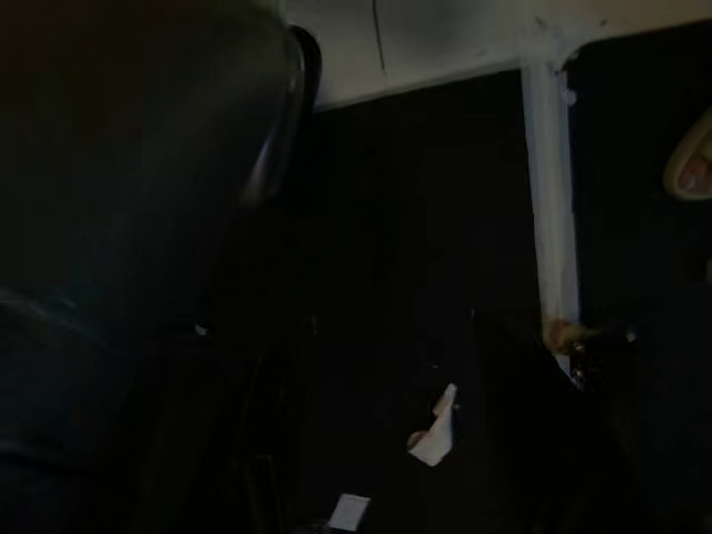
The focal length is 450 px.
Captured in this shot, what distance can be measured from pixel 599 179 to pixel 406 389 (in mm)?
356

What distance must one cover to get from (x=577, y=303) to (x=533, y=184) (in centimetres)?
15.7

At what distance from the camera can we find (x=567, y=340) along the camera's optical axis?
0.561 meters

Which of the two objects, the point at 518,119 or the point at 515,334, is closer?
the point at 515,334

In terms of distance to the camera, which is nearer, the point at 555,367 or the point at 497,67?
the point at 555,367

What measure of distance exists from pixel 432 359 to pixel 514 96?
13.56 inches

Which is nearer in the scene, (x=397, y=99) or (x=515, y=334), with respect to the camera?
(x=515, y=334)

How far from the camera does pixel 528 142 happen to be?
1.772ft

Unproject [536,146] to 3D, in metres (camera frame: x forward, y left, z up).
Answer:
(0.538, -0.216, 0.138)

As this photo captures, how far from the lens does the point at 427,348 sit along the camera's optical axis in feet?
1.954

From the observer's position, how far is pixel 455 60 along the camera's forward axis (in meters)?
0.539

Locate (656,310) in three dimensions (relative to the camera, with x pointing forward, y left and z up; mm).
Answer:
(549, -368, -60)

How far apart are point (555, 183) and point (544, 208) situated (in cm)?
3.3

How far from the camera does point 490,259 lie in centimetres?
56.5

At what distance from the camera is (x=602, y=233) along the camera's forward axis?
54.1 cm

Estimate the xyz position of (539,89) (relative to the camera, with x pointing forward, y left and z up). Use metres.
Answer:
(0.531, -0.216, 0.204)

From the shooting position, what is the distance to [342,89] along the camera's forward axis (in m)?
0.561

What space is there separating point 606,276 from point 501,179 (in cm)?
17.4

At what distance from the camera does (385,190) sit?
22.71 inches

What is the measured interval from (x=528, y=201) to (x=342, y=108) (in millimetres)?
260

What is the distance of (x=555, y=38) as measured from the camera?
0.523 metres
